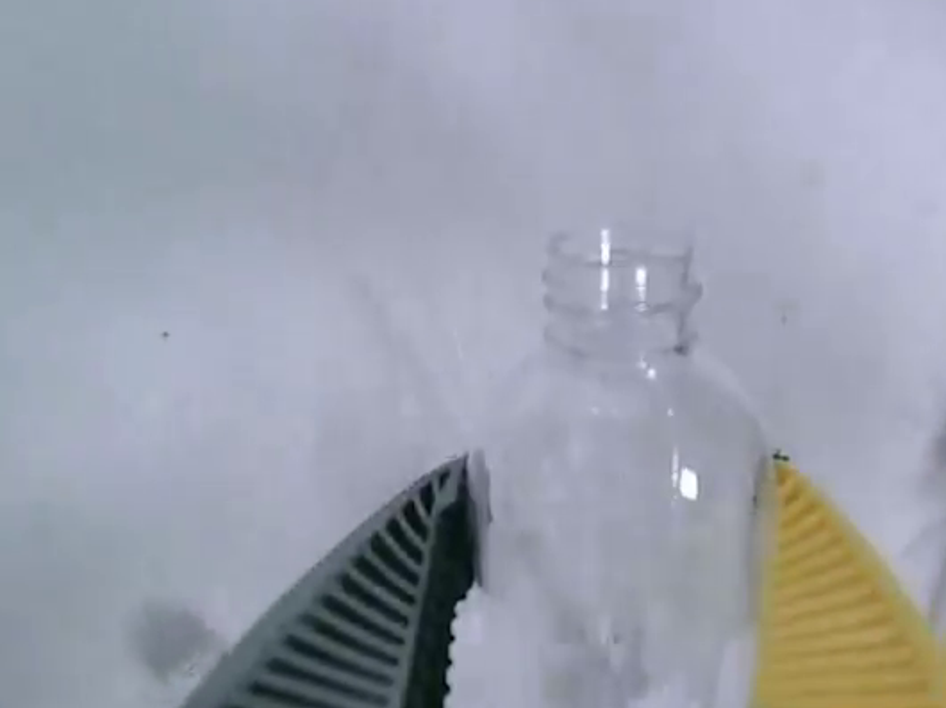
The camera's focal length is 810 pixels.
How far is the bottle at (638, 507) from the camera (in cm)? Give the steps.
Actual span ≈ 3.7 cm
Edge pixels: (488, 505), (754, 510)
Span in pixels = sqrt((754 - 488)^2 + (510 - 505)^2) = 266 px
Distance from the camera = focal length * actual span / span in pixels = 810 * 3.7 / 266 = 11.3 cm
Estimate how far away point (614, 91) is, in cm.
19.0
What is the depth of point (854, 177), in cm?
19.7
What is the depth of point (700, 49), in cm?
19.3
